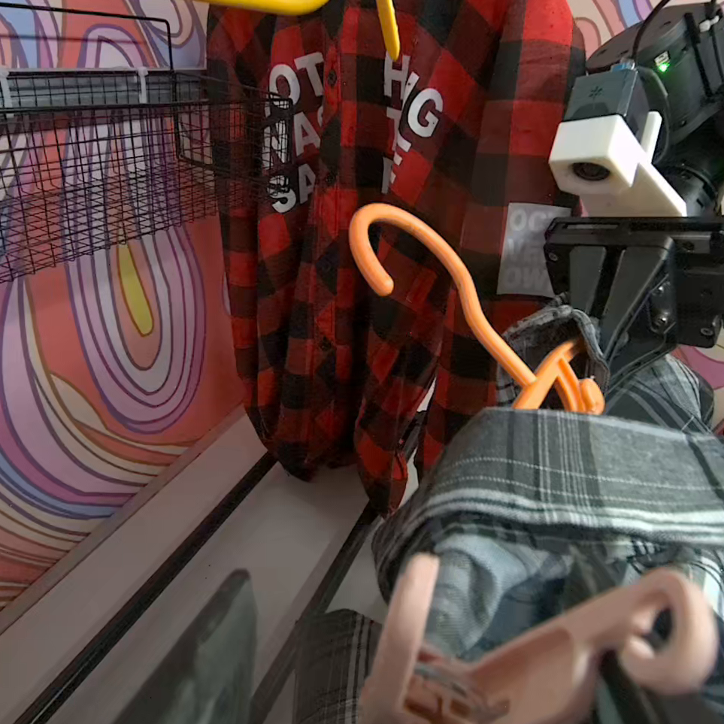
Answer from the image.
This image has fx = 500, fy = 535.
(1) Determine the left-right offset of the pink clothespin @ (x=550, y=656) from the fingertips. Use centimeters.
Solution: That's 2.5 centimetres to the right.
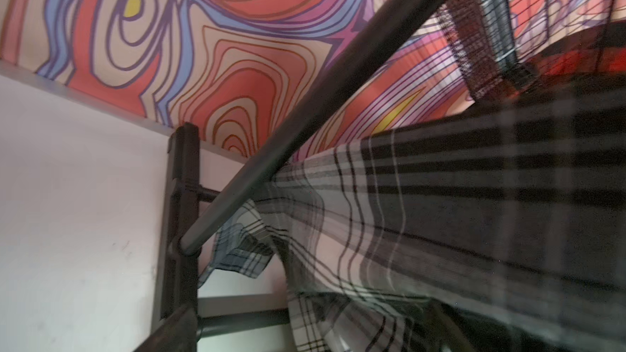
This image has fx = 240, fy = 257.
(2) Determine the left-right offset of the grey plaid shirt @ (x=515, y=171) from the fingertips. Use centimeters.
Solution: That's 5.7 centimetres to the right.
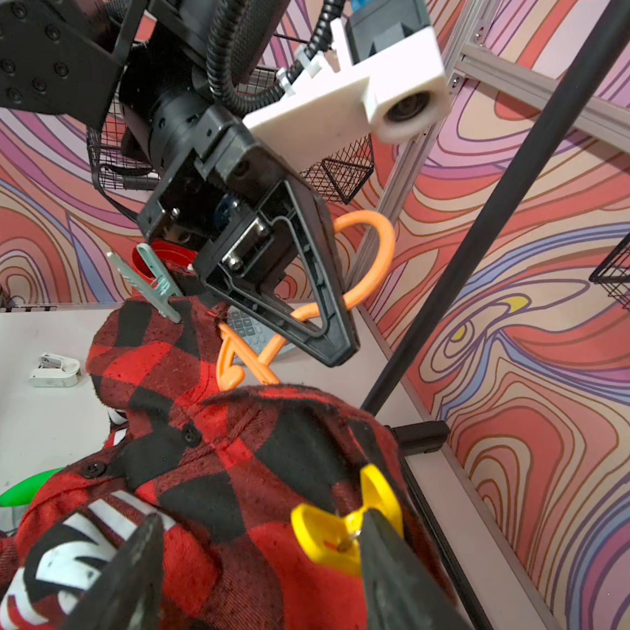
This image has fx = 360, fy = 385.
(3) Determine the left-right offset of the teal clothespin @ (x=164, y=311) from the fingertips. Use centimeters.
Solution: That's 7.6 centimetres to the left.
